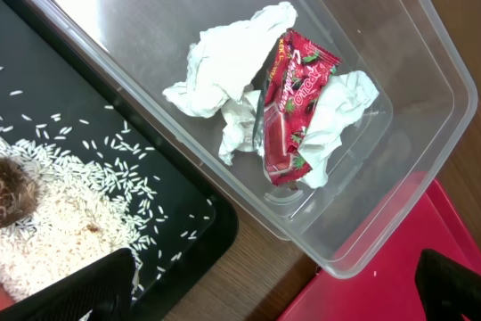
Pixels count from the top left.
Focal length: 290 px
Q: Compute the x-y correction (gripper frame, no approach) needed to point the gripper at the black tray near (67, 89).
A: left: 15.3 centimetres, then up: 2.8 centimetres
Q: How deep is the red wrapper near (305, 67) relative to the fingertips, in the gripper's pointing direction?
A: approximately 18.0 centimetres
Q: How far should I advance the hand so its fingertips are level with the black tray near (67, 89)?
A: approximately 13.9 centimetres
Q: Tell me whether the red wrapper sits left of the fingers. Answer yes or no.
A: no
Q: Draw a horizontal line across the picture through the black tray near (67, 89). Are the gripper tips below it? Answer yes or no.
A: yes
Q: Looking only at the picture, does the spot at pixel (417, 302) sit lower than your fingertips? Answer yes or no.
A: yes
